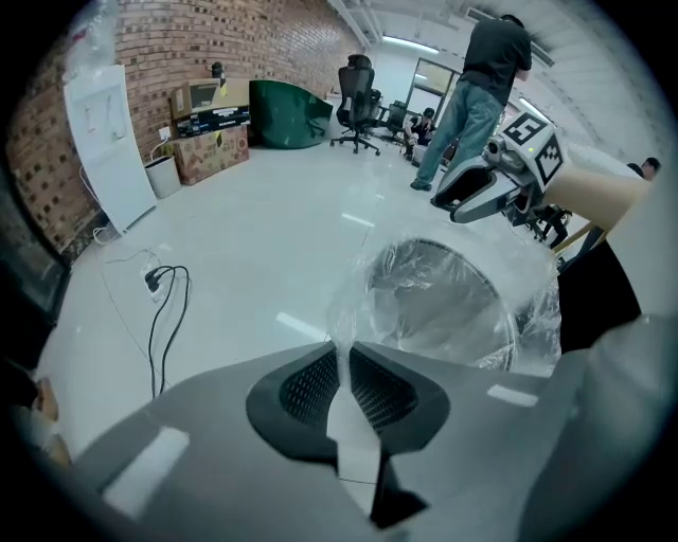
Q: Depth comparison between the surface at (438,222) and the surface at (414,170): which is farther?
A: the surface at (414,170)
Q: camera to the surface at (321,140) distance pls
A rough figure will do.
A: approximately 1.84 metres
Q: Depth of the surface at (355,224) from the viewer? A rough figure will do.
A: approximately 0.77 metres
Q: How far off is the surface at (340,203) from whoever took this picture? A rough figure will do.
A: approximately 0.87 metres
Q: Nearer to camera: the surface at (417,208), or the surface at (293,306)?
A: the surface at (293,306)
